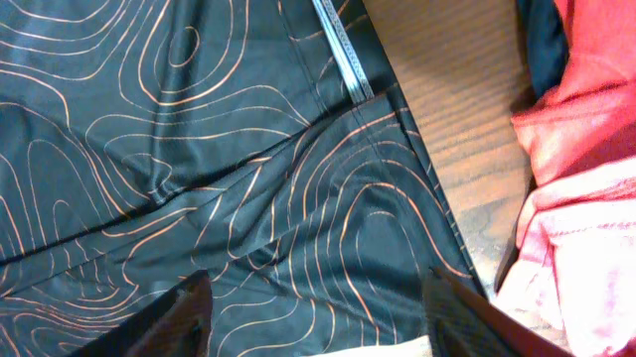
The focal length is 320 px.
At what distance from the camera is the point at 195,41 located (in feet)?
0.64

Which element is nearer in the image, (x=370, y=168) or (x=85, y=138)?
(x=370, y=168)

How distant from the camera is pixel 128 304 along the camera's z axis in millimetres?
260

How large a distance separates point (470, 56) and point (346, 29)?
68mm

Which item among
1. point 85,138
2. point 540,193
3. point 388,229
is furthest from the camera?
point 85,138

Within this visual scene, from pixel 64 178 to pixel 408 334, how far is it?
27.5 cm

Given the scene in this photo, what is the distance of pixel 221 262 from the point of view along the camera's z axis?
9.15 inches

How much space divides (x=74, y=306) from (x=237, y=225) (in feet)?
0.58

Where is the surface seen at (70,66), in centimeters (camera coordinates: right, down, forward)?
(-16.4, -7.4, 21.3)

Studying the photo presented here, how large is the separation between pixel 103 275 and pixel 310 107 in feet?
0.70

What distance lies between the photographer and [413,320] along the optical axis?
217mm

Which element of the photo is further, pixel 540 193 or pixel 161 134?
pixel 161 134

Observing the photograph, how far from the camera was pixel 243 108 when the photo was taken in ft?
0.66

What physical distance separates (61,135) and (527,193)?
0.31m

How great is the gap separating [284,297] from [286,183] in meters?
0.09

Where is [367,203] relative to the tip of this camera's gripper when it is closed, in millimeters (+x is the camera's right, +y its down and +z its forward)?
(33, -18, 107)

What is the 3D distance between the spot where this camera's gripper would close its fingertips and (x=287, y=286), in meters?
0.14

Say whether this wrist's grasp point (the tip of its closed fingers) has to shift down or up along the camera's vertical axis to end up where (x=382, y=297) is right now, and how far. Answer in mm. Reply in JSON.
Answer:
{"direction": "down", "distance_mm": 47}

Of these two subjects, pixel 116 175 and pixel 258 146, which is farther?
pixel 116 175

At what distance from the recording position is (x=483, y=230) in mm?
192

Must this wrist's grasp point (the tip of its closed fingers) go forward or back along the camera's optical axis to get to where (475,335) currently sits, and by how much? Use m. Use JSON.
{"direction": "back", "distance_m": 0.029}

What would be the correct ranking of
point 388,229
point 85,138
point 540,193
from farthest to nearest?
point 85,138 > point 388,229 > point 540,193

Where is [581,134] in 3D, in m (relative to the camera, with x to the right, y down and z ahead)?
(0.121, -0.019, 0.145)

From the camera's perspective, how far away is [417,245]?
203mm

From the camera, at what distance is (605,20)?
129 millimetres

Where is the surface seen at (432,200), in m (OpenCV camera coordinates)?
(0.071, 0.014, 0.194)

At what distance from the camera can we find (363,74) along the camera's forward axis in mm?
183
